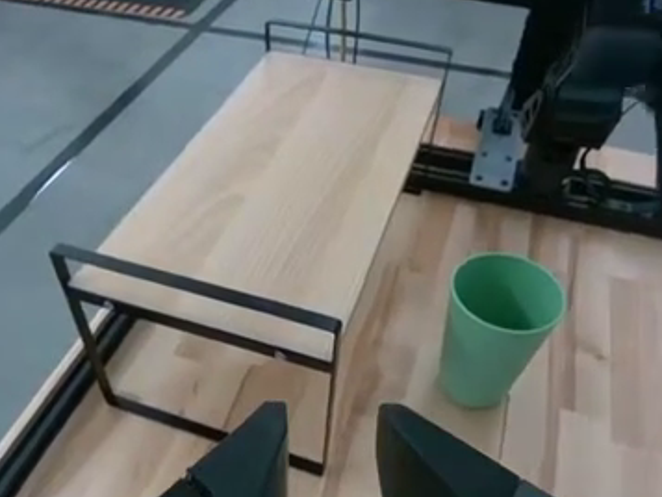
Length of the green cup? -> 0.131m
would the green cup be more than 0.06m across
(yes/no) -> yes
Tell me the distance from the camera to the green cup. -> 0.441m
